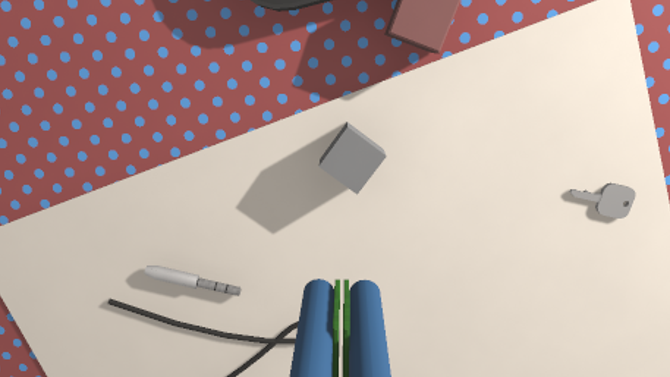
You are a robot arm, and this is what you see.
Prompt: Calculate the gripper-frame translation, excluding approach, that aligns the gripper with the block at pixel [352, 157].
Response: Right by 5mm, then up by 2mm

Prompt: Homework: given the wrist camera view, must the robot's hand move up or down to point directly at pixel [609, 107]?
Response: Up

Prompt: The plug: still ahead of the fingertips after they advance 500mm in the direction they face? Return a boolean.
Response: False

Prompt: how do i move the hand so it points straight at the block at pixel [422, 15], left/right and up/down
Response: Right by 42mm, then up by 80mm

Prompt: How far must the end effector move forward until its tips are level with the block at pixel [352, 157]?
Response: 207mm

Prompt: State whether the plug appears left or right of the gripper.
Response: Left

